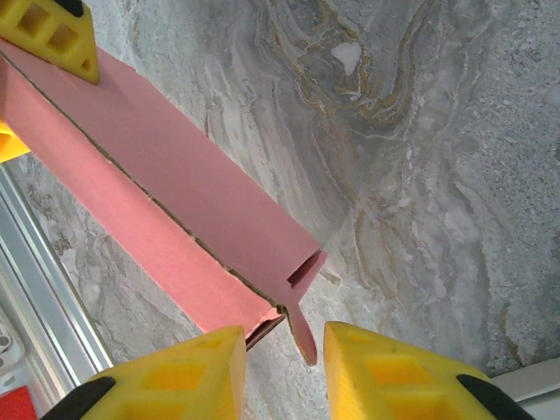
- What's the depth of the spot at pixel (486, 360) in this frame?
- 8.4 inches.
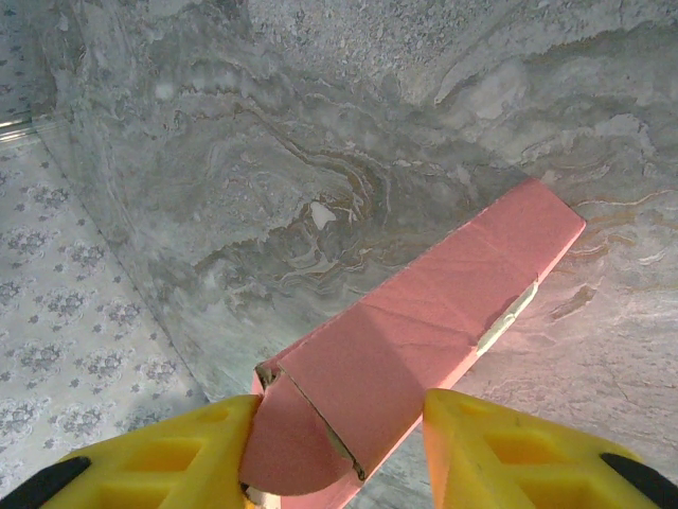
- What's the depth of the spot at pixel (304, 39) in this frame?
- 8.2 inches.
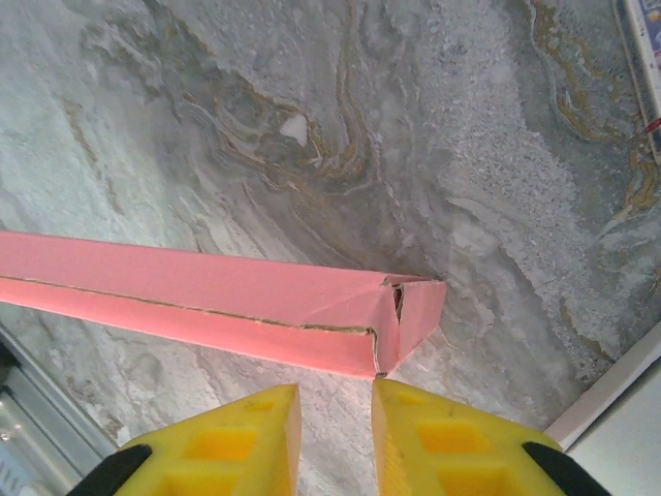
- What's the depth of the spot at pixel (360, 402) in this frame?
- 10.0 inches.
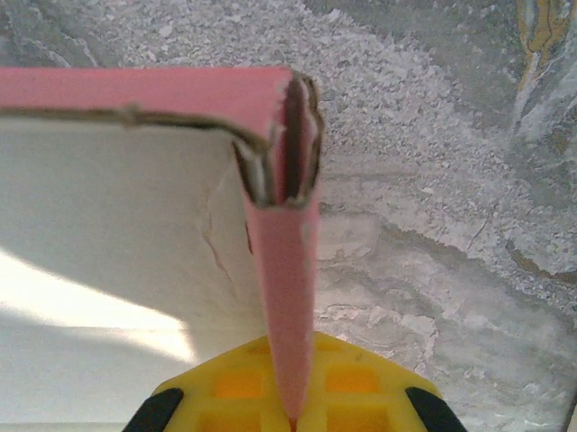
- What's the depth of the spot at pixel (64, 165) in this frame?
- 3.9 inches.
